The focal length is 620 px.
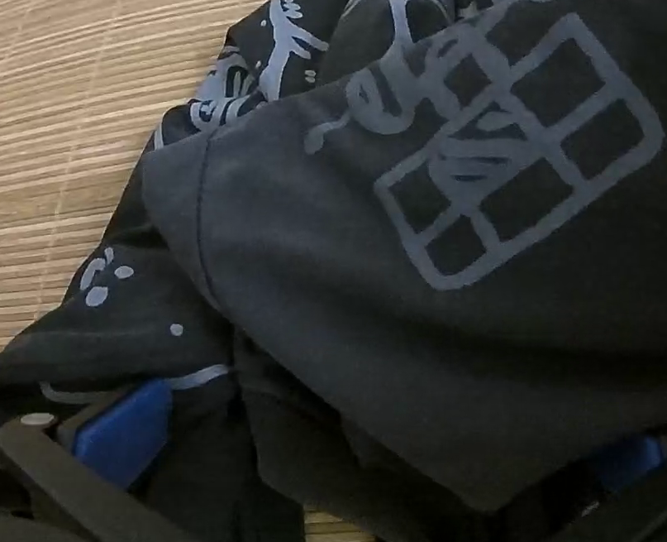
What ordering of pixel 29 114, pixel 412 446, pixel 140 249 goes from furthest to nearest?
pixel 29 114 → pixel 140 249 → pixel 412 446

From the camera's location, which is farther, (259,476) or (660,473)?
(259,476)

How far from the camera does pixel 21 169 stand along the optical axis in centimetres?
21.2

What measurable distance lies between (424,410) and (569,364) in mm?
26

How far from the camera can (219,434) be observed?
0.423 feet

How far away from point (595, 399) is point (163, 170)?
0.103m

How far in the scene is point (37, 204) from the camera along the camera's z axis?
0.202 metres

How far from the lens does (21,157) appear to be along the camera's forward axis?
215 mm

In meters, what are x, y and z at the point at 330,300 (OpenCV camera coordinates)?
(-0.001, 0.005, 0.113)

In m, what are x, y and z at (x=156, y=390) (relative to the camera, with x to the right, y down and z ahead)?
(-0.037, 0.025, 0.122)

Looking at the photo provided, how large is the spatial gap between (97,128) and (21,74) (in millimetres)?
68

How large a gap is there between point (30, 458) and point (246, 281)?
5.5cm

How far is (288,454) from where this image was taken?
125 millimetres

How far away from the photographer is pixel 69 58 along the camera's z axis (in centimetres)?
24.2

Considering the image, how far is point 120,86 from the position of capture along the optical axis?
22.6cm

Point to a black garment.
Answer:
[587,185]

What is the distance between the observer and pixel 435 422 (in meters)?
0.104

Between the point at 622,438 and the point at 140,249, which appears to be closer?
the point at 622,438
